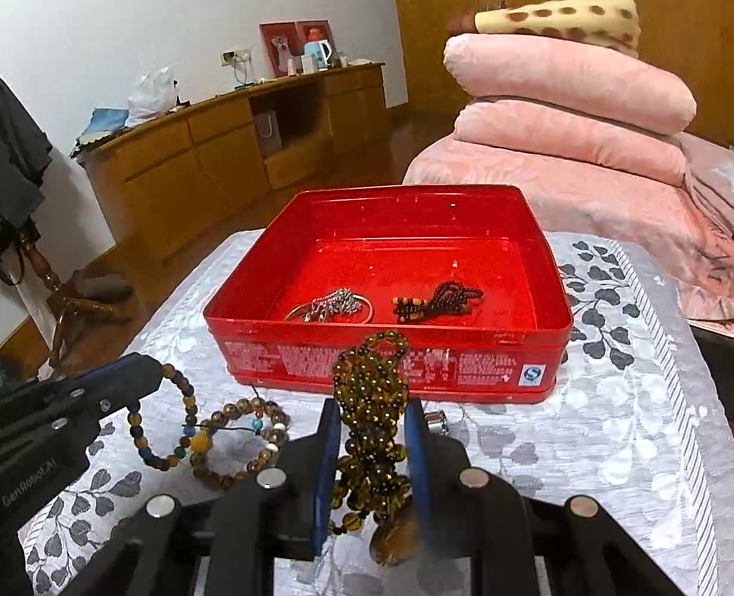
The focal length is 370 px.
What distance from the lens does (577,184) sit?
0.669 m

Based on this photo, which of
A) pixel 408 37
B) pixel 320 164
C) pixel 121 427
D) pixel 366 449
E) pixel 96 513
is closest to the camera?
pixel 366 449

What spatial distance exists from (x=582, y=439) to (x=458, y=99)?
3902mm

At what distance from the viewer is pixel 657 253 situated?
0.556m

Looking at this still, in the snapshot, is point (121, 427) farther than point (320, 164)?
No

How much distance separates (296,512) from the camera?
6.6cm

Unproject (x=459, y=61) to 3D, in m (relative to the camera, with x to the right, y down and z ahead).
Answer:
(0.227, -0.600, 0.759)

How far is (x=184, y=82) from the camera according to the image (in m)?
1.659

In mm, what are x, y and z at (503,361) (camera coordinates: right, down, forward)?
(82, 37, 206)

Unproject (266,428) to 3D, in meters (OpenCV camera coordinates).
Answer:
(-0.071, 0.091, 0.238)

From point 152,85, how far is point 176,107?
0.182 meters

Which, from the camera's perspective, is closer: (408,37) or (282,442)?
(282,442)

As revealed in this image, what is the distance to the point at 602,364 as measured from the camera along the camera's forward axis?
0.784 ft

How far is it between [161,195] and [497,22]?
1.420m

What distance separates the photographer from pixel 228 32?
1.755 meters

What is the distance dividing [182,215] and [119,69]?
0.960m

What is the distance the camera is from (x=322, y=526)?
0.065 m

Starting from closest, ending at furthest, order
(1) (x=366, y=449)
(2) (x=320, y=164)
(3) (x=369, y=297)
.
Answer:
(1) (x=366, y=449) < (3) (x=369, y=297) < (2) (x=320, y=164)

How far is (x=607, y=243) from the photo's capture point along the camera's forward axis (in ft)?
1.206

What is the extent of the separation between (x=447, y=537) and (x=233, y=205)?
6.167 feet

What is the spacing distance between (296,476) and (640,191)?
88.2 centimetres

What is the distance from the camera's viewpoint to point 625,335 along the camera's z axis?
0.842 ft

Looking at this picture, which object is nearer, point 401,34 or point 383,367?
point 383,367
